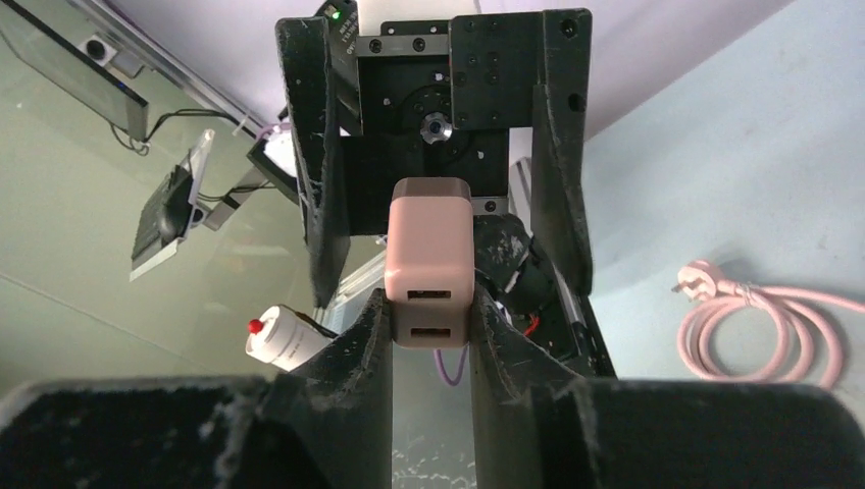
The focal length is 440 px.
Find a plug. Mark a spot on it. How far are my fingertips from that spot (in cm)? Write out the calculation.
Where the fingertips would meet: pixel (434, 298), depth ≈ 14.9 cm
Plug: pixel (701, 275), depth ≈ 39.5 cm
Ahead = object depth − fingertip depth = 39.5 − 14.9 = 24.6 cm
Right of the fingertips ≈ 24.1 cm
Down from the fingertips ≈ 1.0 cm
Straight-line distance = √(ahead² + right² + down²) = √(24.6² + 24.1² + 1.0²) = 34.5 cm
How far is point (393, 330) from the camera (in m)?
0.129
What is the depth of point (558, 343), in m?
0.490
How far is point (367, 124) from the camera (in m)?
0.217
